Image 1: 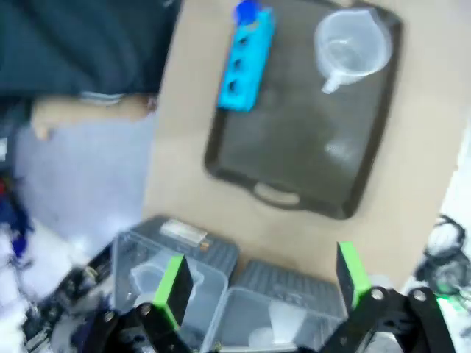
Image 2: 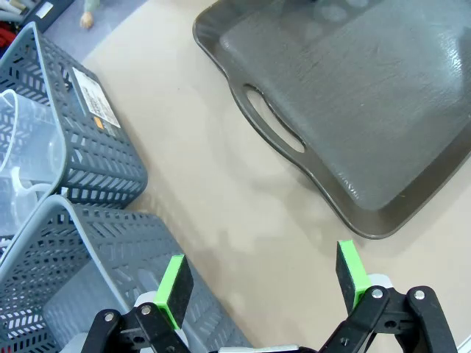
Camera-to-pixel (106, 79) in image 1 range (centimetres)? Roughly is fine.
45

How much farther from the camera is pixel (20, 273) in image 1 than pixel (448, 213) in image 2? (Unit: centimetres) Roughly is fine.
210

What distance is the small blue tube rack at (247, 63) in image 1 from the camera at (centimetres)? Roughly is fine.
39

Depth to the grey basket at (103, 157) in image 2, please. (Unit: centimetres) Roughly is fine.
21

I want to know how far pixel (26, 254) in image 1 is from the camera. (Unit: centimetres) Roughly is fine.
224

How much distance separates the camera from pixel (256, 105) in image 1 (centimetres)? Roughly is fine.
46

